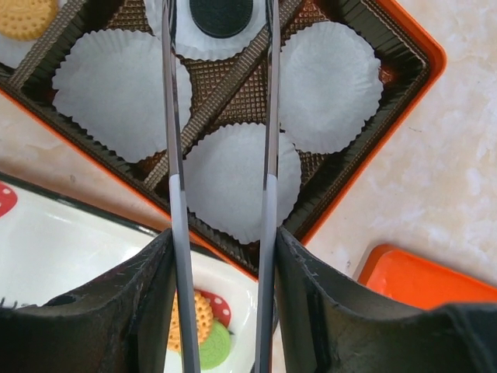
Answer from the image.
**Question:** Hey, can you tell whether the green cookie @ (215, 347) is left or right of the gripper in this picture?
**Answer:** Left

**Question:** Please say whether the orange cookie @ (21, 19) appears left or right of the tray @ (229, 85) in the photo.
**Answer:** Left

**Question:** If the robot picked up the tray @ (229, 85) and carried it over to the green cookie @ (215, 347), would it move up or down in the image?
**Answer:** Down

